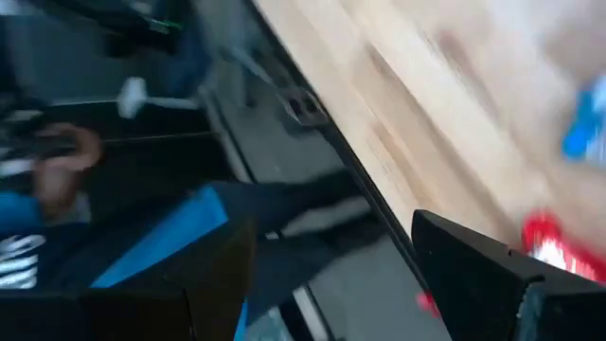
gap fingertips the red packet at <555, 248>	208 mm.
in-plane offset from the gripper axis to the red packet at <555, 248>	170 mm right and 76 mm down.
